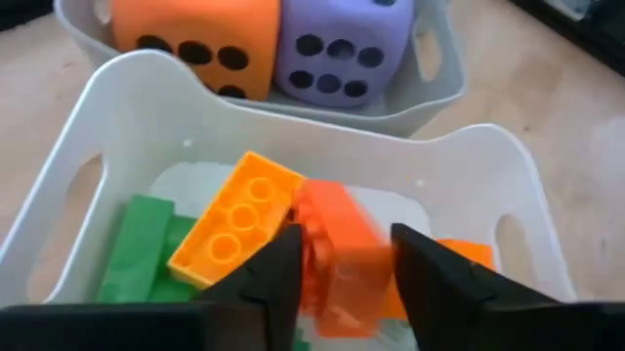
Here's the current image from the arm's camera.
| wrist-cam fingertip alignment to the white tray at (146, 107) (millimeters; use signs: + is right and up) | (-86, +37) |
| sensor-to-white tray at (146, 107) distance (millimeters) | 141 |
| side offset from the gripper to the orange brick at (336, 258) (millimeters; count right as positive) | -4 |
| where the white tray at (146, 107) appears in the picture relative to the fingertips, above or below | above |
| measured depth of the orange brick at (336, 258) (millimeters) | 93 |
